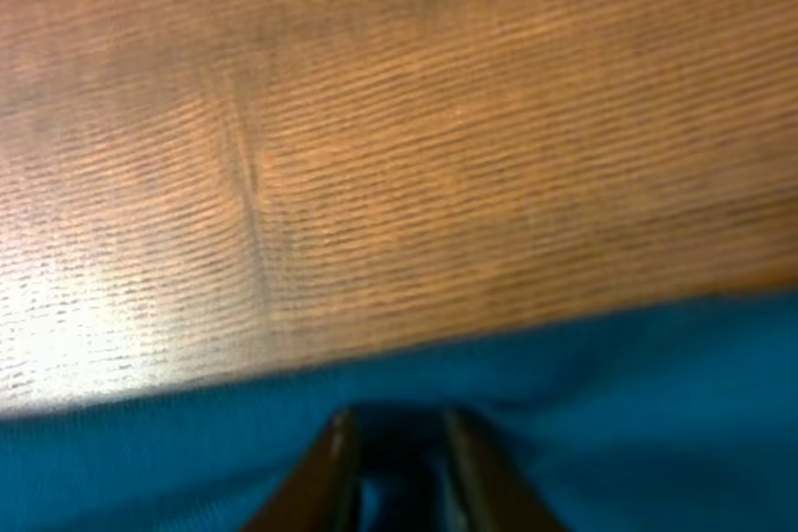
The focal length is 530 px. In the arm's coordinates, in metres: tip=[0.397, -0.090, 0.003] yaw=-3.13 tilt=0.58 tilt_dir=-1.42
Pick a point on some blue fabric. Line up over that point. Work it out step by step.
Blue fabric: pixel (710, 415)
Spot straight below the gripper: (419, 417)
Offset right in the image: about 0.056 m
Offset up in the image: about 0.002 m
Image right, in the arm's axes = (cos(yaw), sin(yaw)) = (cos(-3.13), sin(-3.13)) = (-1.000, -0.012)
Image up, in the arm's axes = (-sin(yaw), cos(yaw)) = (0.012, -1.000)
Move = offset right * image right + offset up * image up = 0.056 * (-1.000, -0.012) + 0.002 * (0.012, -1.000) = (-0.056, -0.003) m
New position = tip + move = (0.397, -0.090) + (-0.056, -0.003) = (0.341, -0.093) m
Length of the move = sqrt((-0.056)^2 + (-0.003)^2) = 0.056 m
Lined up to begin with (within 0.02 m)? 0.056 >= 0.02, so no
